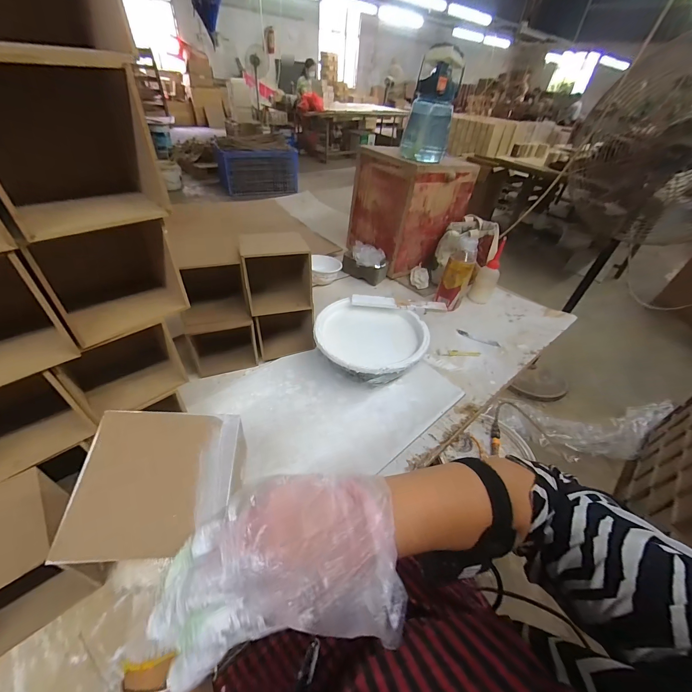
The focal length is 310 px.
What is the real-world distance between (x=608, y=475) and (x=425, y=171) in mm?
1364

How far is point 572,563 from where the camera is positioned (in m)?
0.225

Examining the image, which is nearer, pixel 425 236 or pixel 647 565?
pixel 647 565

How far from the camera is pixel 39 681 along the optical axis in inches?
11.51

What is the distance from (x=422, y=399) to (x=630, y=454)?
4.014ft

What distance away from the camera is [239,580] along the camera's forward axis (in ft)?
0.562

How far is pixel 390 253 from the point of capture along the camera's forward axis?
0.914 metres

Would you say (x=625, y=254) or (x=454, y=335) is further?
(x=625, y=254)

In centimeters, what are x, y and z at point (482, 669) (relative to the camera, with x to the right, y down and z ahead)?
(9.8, 23.3, 22.3)

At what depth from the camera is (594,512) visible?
9.59 inches

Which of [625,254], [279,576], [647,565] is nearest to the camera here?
[279,576]

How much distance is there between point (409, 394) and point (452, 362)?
0.507 feet

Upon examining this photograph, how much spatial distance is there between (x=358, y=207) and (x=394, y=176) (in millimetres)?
173

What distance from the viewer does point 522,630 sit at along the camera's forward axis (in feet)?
0.808

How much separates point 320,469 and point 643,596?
0.349 meters

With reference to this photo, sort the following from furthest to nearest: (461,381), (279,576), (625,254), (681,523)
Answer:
(625,254), (681,523), (461,381), (279,576)

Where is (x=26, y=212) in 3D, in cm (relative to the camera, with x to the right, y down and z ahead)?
(-27.6, -11.6, 26.7)

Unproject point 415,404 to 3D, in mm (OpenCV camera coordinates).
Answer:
(130, 109, 577)

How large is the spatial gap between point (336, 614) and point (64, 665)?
341mm

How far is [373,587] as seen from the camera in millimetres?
185

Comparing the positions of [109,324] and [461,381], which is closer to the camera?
[109,324]

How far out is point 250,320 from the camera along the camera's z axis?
1.844 feet

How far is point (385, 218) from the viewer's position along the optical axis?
2.900ft
